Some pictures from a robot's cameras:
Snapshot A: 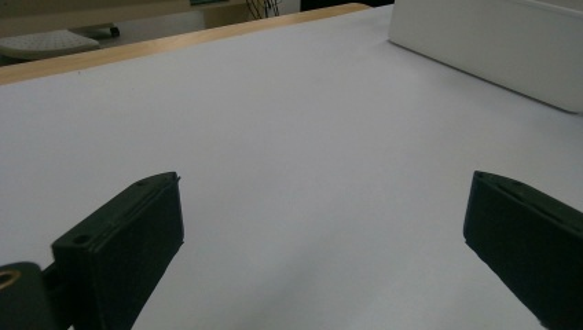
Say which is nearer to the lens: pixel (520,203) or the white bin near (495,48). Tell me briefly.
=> I'd say pixel (520,203).
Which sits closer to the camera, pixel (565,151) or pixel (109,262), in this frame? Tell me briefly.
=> Pixel (109,262), by the look of it.
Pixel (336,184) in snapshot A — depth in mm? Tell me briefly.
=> Close to 223 millimeters.
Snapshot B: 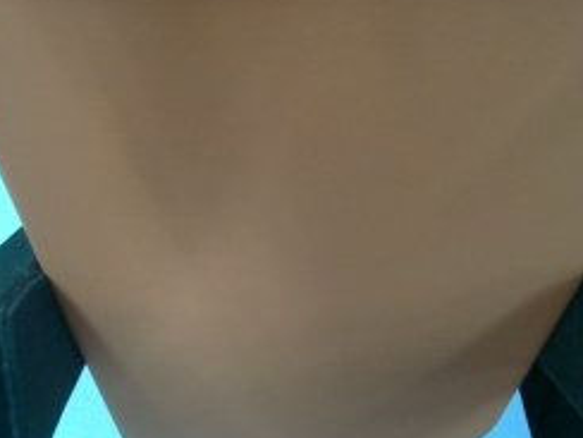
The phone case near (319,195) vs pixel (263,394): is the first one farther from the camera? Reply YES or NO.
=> NO.
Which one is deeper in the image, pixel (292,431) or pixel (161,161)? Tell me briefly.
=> The more distant is pixel (292,431).
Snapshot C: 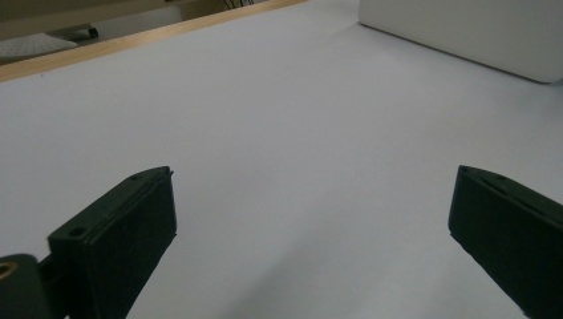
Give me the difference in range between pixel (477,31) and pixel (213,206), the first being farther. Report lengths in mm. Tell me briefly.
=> Around 148 millimeters deeper.
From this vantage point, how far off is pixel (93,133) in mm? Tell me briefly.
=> Close to 232 millimeters.
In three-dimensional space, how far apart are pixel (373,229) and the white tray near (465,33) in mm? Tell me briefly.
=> I'd say 303 millimeters.
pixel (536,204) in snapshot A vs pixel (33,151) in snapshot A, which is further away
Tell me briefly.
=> It would be pixel (33,151) in snapshot A.
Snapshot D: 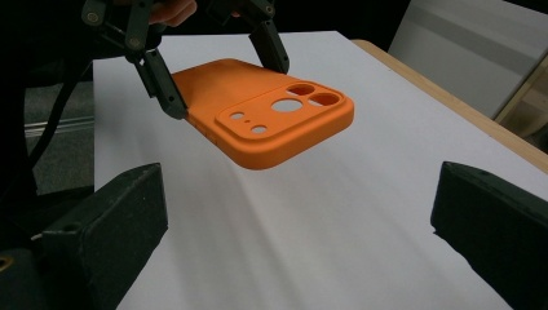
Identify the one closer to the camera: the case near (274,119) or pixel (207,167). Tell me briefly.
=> It looks like the case near (274,119) is nearer.
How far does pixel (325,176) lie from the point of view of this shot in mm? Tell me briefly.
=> Looks like 302 millimeters.
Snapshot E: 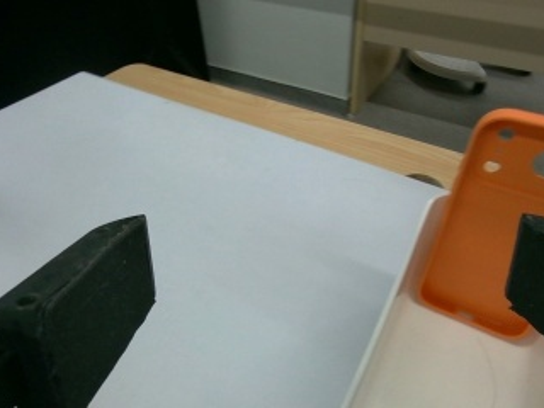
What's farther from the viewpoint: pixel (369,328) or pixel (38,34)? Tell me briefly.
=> Pixel (38,34) is further.
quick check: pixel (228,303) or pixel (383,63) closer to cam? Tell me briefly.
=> Pixel (228,303) is in front.
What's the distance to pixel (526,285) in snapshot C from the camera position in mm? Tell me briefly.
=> It's about 68 millimeters away.
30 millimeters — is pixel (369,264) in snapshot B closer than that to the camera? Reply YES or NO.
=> NO.
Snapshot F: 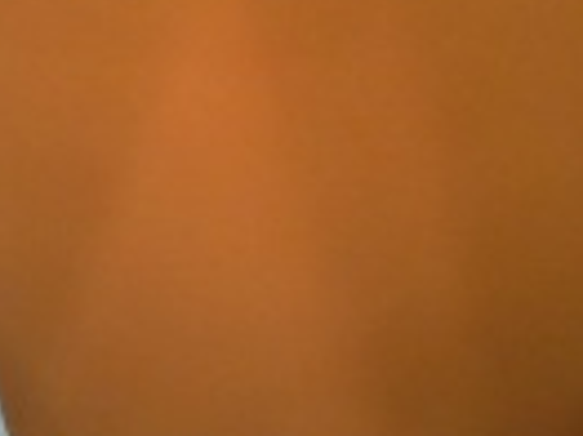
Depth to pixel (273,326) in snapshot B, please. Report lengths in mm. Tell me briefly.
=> About 69 millimeters.
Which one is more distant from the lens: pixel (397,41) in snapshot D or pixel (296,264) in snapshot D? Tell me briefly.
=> Probably pixel (397,41) in snapshot D.
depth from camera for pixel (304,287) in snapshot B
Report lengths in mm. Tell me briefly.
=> Pixel (304,287) in snapshot B sits about 64 millimeters away.
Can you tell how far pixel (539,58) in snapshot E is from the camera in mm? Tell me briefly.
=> Pixel (539,58) in snapshot E sits about 1092 millimeters away.
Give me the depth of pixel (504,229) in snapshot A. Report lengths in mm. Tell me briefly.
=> I'd estimate 79 millimeters.
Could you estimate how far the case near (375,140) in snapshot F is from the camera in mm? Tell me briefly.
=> About 79 millimeters.
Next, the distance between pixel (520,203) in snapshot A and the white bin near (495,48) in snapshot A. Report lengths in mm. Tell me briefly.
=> It comes to 367 millimeters.
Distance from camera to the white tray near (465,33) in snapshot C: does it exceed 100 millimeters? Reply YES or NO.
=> YES.
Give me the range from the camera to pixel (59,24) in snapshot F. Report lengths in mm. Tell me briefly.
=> Pixel (59,24) in snapshot F sits about 74 millimeters away.
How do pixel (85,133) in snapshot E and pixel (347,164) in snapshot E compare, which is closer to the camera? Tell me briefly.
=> Pretty sure it's pixel (347,164) in snapshot E.
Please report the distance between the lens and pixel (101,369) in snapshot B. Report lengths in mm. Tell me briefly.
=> Estimated at 78 millimeters.
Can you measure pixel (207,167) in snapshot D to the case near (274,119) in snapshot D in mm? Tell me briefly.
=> Roughly 168 millimeters.
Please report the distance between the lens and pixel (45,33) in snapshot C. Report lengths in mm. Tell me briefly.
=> The camera is 1429 millimeters from pixel (45,33) in snapshot C.
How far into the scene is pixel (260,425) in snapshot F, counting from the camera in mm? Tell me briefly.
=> Depth: 100 millimeters.
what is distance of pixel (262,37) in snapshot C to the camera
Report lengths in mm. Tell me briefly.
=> Depth: 385 millimeters.
